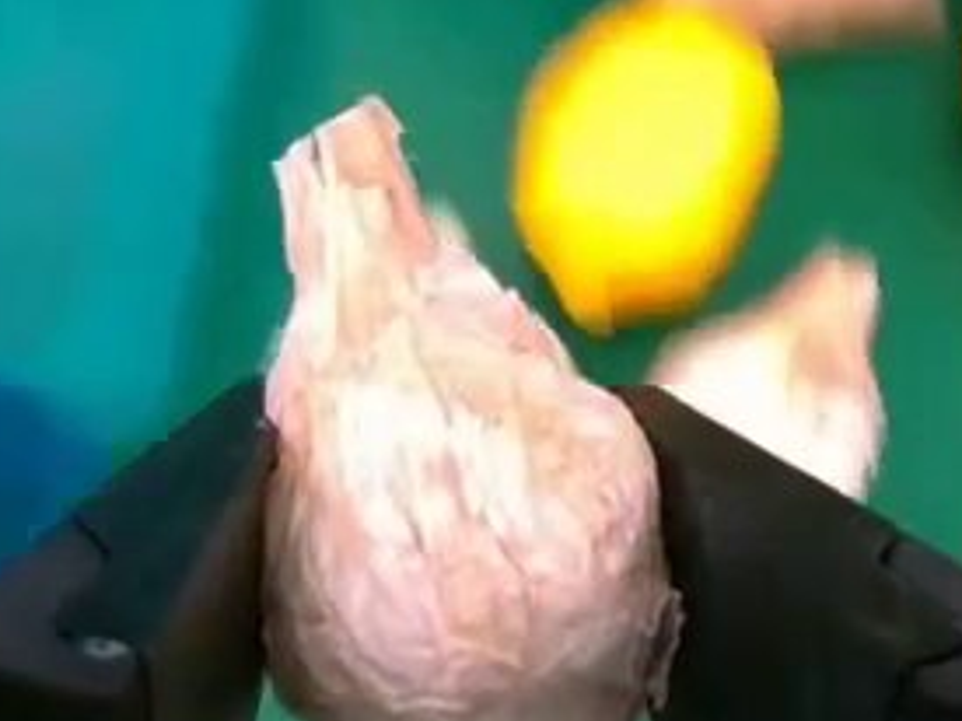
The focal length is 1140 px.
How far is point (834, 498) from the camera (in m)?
0.081
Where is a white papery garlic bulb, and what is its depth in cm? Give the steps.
Position in the image: (463, 530)
Endpoints: (274, 475), (655, 475)
Span in the image = 655 - 274 = 381 px
True span: about 3.0 cm
Depth = focal length * true span / span in the image = 1140 * 3.0 / 381 = 9.0 cm
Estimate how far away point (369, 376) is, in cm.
9.2
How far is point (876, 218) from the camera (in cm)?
24.0
